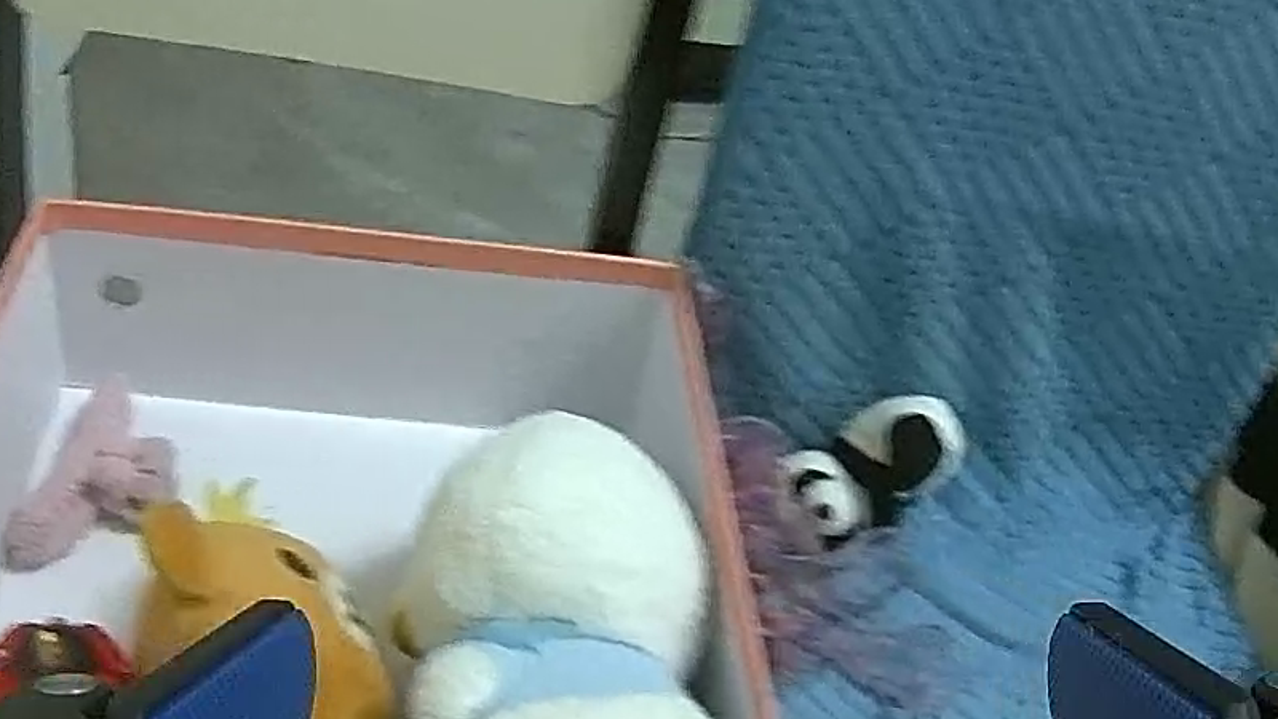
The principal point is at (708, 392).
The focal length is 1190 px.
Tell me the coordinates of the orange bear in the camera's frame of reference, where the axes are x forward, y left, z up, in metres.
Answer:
(0.371, 0.118, -0.100)
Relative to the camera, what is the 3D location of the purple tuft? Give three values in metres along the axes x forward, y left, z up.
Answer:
(0.585, -0.061, -0.108)
